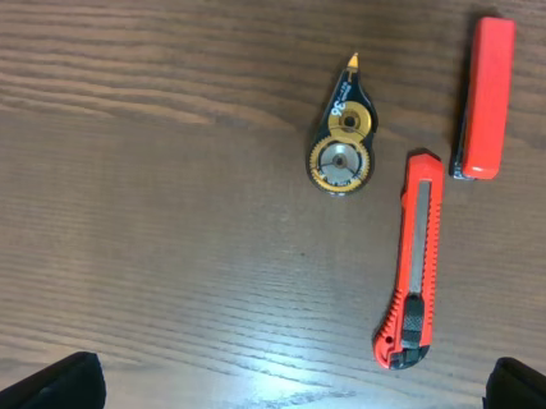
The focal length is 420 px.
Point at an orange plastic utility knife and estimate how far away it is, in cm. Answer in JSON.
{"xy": [404, 334], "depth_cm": 28.2}
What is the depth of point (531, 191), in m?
0.29
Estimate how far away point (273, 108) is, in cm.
29.9
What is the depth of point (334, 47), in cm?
29.6
